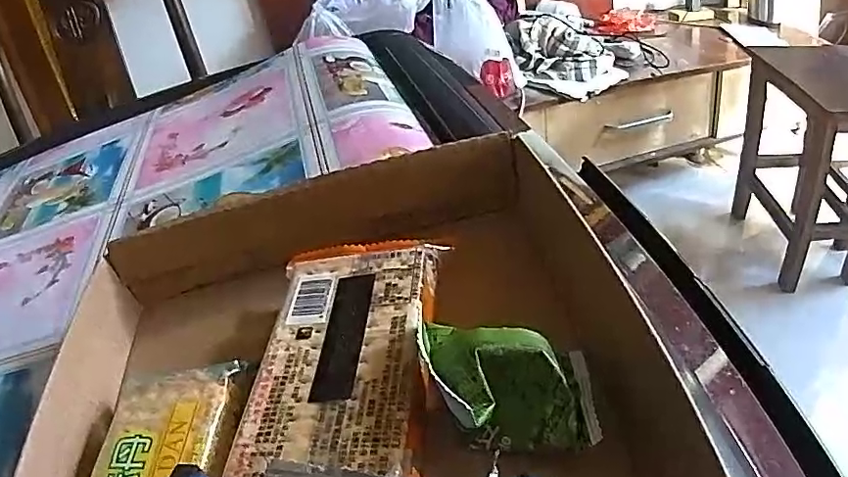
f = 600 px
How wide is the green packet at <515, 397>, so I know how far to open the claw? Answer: 3.6 centimetres
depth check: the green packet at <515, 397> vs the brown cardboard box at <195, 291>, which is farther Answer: The brown cardboard box
